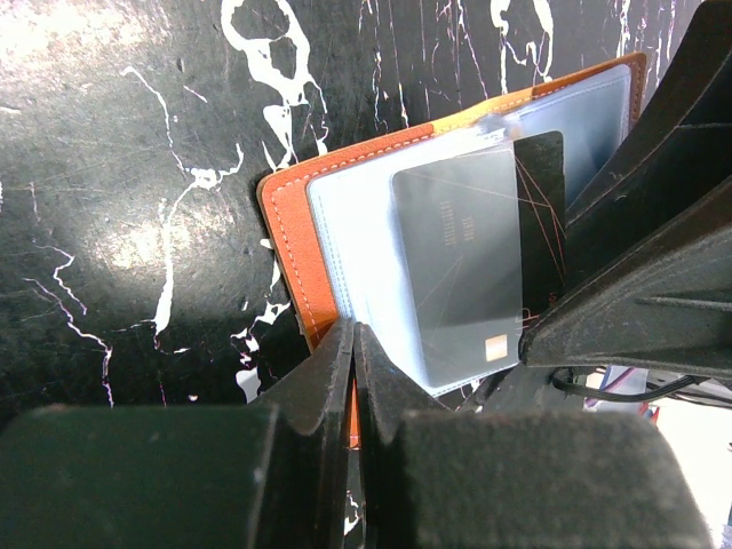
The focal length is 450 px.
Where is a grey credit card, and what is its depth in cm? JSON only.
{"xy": [482, 214], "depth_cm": 14.3}
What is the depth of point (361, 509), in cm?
6.3
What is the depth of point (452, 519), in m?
0.029
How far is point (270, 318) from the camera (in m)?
0.132
